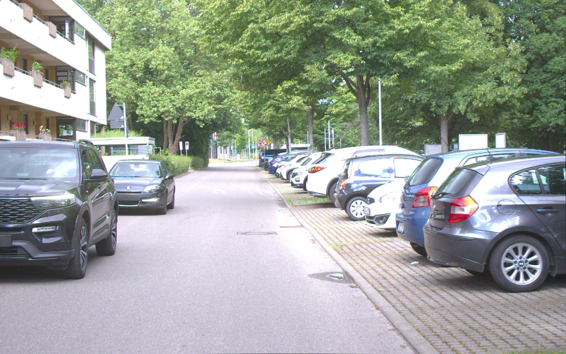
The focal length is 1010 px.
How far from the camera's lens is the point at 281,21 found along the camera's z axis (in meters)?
28.5

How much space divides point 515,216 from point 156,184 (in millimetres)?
16707

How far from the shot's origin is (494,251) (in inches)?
413

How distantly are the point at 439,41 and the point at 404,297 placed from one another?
72.9 ft

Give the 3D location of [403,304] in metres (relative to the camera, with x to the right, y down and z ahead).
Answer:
(1.25, 1.34, 10.34)

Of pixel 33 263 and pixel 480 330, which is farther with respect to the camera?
pixel 33 263

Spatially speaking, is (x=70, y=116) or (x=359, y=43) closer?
(x=359, y=43)

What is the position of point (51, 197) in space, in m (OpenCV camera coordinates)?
(-2.79, 0.29, 12.24)

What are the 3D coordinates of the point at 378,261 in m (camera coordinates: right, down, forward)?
(1.40, 1.27, 14.56)

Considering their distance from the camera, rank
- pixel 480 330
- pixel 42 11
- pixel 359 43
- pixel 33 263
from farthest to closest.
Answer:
pixel 42 11
pixel 359 43
pixel 33 263
pixel 480 330

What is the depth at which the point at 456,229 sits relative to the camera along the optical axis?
10.9 meters

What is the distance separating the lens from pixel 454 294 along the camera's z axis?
1094 cm

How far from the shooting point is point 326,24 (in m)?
28.8

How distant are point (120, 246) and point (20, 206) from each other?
3599 mm

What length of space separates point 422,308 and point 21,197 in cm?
505

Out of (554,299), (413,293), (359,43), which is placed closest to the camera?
(554,299)

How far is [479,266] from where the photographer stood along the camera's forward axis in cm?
1050

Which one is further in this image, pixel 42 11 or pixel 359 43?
pixel 42 11

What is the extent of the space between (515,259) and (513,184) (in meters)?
0.78

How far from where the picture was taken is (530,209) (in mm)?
10503

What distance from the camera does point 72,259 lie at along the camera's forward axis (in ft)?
40.3

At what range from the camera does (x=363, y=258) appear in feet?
49.5

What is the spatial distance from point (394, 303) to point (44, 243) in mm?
4366
